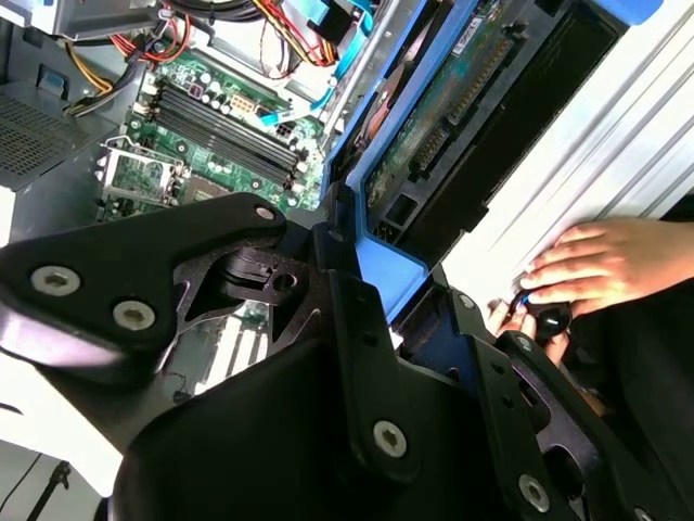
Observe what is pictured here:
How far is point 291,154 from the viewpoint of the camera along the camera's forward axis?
1.293 ft

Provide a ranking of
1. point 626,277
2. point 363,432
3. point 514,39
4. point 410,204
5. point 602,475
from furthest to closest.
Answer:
point 626,277 → point 410,204 → point 514,39 → point 602,475 → point 363,432

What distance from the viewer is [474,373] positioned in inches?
3.70

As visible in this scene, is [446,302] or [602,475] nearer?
[602,475]

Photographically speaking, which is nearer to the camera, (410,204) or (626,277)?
(410,204)

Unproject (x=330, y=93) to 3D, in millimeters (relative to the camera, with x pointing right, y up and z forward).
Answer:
(-11, 122, 317)

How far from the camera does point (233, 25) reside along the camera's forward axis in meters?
0.351

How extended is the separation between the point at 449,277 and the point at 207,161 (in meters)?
0.290

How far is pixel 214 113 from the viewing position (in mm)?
374

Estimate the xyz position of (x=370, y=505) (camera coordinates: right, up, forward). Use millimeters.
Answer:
(4, -36, 62)

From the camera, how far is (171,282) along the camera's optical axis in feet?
0.251

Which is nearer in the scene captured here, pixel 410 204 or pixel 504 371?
pixel 504 371

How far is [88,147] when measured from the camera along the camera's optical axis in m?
0.348

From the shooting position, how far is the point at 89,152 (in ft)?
1.160

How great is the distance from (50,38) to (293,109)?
0.219 meters

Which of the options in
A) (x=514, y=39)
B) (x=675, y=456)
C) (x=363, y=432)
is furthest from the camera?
(x=675, y=456)

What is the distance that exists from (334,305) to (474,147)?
66mm

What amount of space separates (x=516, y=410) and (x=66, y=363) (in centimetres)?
8.1

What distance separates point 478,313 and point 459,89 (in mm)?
65

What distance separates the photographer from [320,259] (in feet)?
0.353

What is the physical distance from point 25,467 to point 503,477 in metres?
1.654

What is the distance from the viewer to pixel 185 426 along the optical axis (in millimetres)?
60

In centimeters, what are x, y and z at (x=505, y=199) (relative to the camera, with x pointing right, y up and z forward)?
(16.6, 6.1, 44.4)
